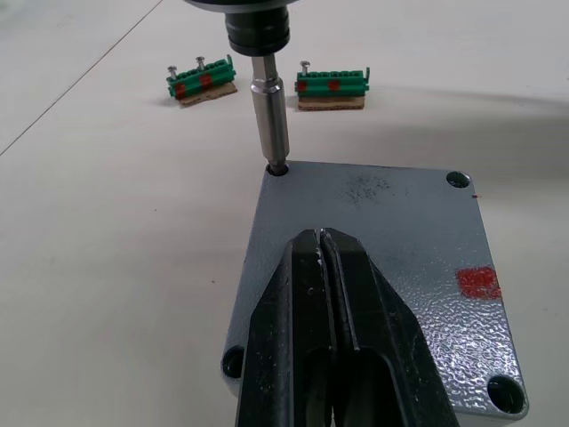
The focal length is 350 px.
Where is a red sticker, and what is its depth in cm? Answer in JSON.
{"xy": [476, 282], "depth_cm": 9.7}
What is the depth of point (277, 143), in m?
0.115
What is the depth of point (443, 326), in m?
0.089
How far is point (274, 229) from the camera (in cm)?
11.0
